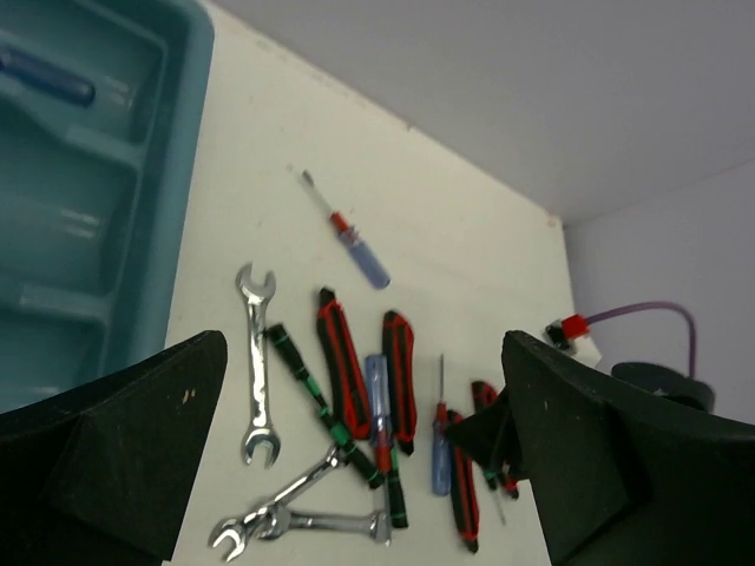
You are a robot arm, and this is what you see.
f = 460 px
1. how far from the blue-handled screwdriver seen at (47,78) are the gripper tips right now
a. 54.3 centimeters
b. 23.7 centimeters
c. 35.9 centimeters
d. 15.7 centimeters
c
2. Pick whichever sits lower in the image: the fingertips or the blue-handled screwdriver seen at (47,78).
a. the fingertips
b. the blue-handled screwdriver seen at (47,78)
a
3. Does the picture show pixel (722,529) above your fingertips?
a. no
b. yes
a
